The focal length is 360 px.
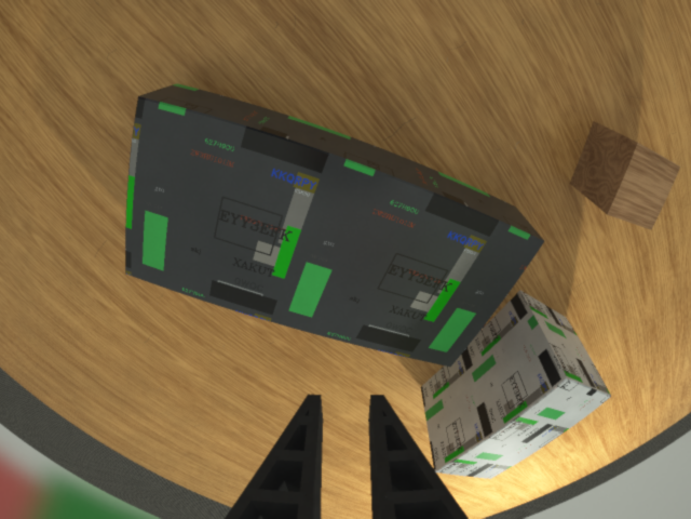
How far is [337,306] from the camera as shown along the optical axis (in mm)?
216

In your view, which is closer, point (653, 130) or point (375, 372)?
point (653, 130)

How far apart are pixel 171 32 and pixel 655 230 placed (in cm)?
39.7

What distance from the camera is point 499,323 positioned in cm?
27.5

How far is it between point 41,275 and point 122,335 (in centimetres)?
10.5

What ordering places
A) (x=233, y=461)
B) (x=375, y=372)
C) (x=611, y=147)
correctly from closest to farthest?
(x=611, y=147) → (x=375, y=372) → (x=233, y=461)

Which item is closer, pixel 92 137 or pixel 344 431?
pixel 92 137

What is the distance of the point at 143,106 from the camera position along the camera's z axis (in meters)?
0.149

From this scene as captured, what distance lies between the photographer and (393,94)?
0.631 feet

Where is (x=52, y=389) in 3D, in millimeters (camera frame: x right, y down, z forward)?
(-428, 188, 383)

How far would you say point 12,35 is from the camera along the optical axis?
0.490 feet

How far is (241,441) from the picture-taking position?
40.8cm

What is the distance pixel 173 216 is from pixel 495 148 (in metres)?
0.196

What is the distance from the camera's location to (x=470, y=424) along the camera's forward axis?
25.2cm

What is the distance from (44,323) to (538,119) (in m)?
0.500

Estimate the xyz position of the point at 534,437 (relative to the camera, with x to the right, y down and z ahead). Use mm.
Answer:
(147, 139, 233)

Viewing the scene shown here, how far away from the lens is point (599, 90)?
0.589 ft
